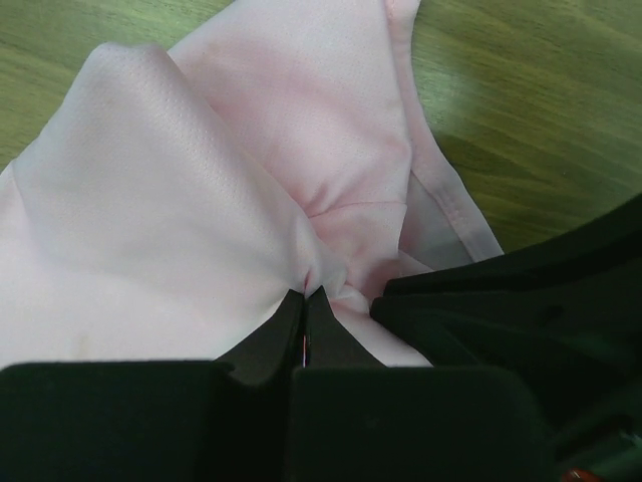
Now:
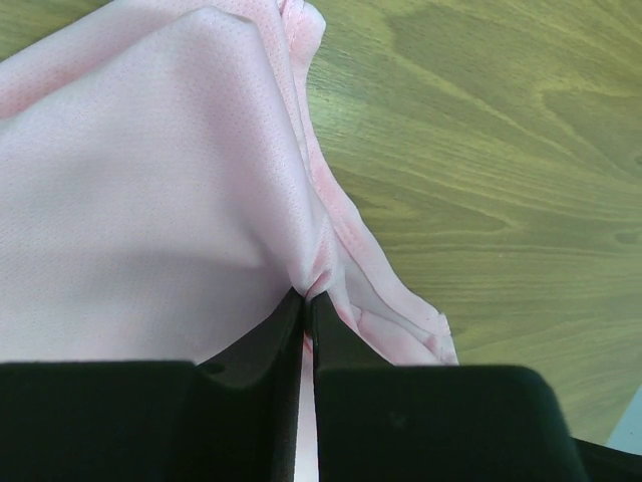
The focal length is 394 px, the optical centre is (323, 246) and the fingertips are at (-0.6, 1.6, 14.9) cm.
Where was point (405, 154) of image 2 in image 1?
[582, 126]
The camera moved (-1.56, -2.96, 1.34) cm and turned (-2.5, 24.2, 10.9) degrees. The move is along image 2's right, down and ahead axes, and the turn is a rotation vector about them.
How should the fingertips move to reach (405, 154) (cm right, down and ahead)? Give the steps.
In image 1: (582, 126)
Lens distortion: small
Corrected for the turn = (582, 126) rotated by (2.5, -24.2, -10.9) degrees = (365, 100)
Disparity in y = 100 − 154 = -54 px
Pixels from centre = 100 − 246 = -146 px
Depth = (focal length × move down − pixels from centre × move ahead) / disparity = (394 × (-2.96) − (-146) × 1.34) / (-54) = (-1166.24 − (-195.64)) / (-54) = -970.6 / (-54) = 18.0 cm
Right of the camera = (x − centre x) × depth / focal length = (405 − 323) × 18.0 / 394 = 3.7 cm
Down from the camera = (y − centre y) × depth / focal length = (154 − 246) × 18.0 / 394 = -4.2 cm
From the fingertips = (right, down, depth) − fingertips = (3.7, -4.2, 18.0) − (-0.6, 1.6, 14.9) = (4.3, -5.8, 3.1) cm
Between the fingers? no
